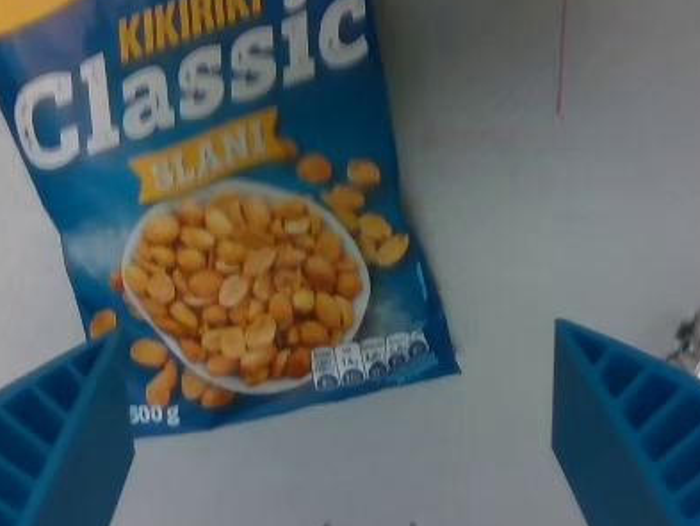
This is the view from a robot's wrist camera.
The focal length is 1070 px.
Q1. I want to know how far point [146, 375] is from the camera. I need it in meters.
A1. 0.401 meters or so.

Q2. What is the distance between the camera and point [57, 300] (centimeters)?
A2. The depth is 41.1 centimeters.

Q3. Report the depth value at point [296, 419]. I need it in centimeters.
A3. I'd say 42.8 centimeters.

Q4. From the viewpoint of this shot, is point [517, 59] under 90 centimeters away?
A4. Yes.

